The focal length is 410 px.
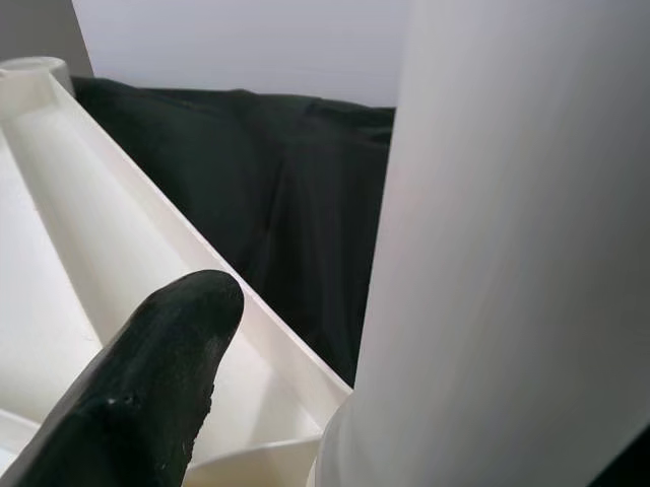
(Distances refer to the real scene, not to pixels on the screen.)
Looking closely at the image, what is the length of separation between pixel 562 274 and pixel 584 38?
0.044m

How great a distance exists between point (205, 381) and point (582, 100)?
8.9cm

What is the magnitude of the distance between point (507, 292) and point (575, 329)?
0.037ft

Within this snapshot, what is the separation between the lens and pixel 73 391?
65mm

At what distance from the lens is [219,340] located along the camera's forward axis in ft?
0.274

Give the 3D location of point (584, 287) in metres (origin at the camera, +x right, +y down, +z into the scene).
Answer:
(0.039, 0.008, 0.061)

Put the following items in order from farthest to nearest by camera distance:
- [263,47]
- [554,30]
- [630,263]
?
[263,47], [554,30], [630,263]

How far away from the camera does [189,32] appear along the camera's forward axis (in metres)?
0.403

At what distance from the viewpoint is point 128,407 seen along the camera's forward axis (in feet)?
0.190

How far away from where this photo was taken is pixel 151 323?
72 millimetres

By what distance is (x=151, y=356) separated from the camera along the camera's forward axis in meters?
0.064

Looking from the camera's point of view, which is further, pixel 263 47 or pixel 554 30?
pixel 263 47

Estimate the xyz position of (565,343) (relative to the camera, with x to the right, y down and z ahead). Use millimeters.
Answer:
(38, 17, 65)

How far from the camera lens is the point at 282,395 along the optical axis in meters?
0.153

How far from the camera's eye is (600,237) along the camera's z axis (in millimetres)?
59

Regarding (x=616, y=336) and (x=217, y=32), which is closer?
(x=616, y=336)

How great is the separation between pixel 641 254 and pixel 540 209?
0.024 metres
